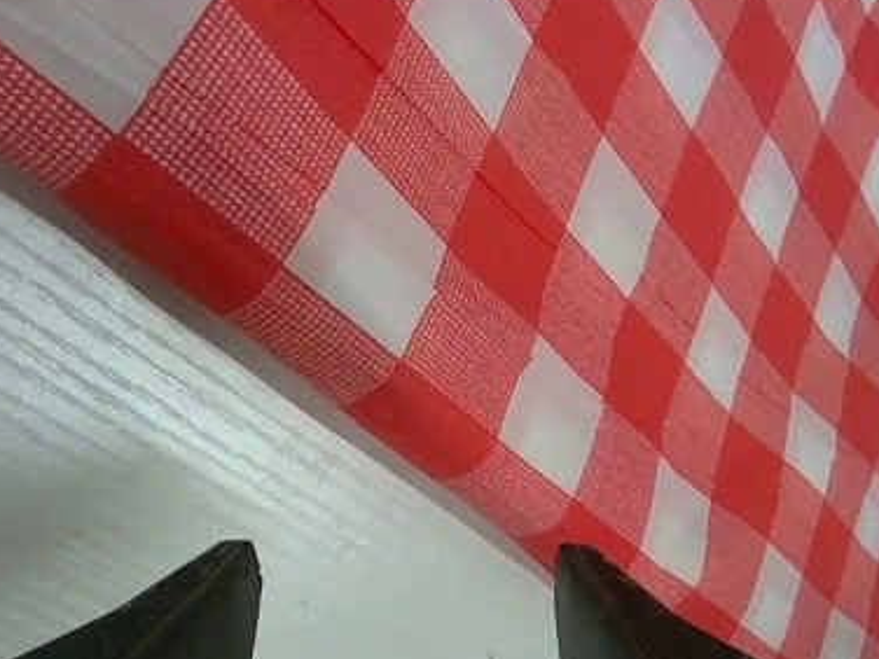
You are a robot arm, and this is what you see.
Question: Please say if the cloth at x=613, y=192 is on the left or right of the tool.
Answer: right

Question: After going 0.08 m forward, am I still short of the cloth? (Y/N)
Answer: Y

